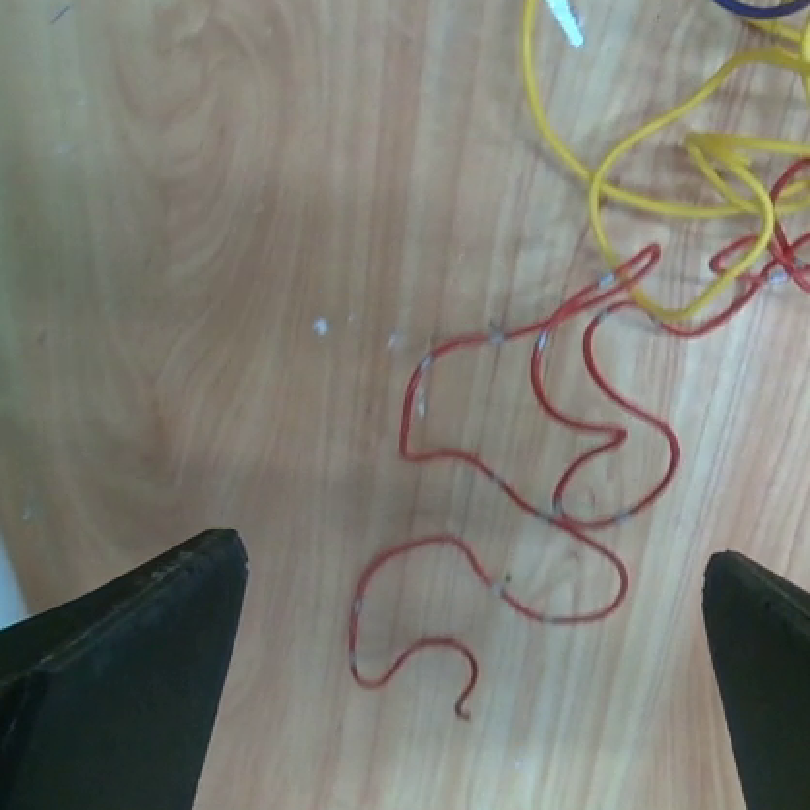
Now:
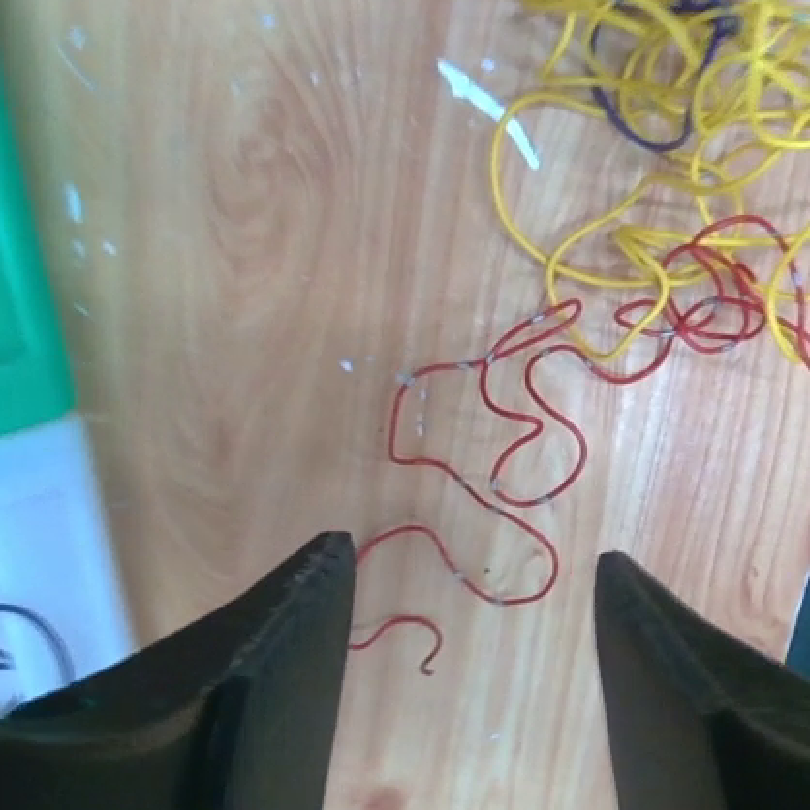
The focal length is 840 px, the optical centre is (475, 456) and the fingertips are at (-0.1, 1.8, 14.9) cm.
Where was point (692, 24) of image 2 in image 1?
out of view
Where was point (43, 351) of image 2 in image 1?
out of view
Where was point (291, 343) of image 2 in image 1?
[245, 298]
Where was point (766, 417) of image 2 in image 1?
out of view
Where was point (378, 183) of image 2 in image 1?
[356, 69]
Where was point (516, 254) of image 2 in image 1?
[549, 170]
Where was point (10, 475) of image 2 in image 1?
out of view
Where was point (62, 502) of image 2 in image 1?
out of view
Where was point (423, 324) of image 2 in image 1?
[423, 269]
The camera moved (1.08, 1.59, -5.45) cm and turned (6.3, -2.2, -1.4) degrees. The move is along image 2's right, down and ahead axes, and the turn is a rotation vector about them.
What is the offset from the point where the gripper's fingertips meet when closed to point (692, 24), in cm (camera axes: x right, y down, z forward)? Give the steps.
Match in image 1: out of view, so can't triangulate
Estimated depth ≈ 19.5 cm
Right of the camera = (x - centre x) × depth / focal length = (692 - 475) × 19.5 / 840 = 5.0 cm
Down from the camera = (y - centre y) × depth / focal length = (24 - 456) × 19.5 / 840 = -10.0 cm
From the fingertips = (right, down, depth) - fingertips = (5.0, -10.0, 19.5) - (-0.1, 1.8, 14.9) = (5.1, -11.8, 4.6) cm
Would the fingertips close on that exact spot? no
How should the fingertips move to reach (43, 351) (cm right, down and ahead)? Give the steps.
Match in image 1: out of view, so can't triangulate
Estimated depth ≈ 18.8 cm
Right of the camera = (x - centre x) × depth / focal length = (43 - 475) × 18.8 / 840 = -9.7 cm
Down from the camera = (y - centre y) × depth / focal length = (351 - 456) × 18.8 / 840 = -2.4 cm
From the fingertips = (right, down, depth) - fingertips = (-9.7, -2.4, 18.8) - (-0.1, 1.8, 14.9) = (-9.6, -4.2, 3.9) cm
Would the fingertips close on that exact spot? no
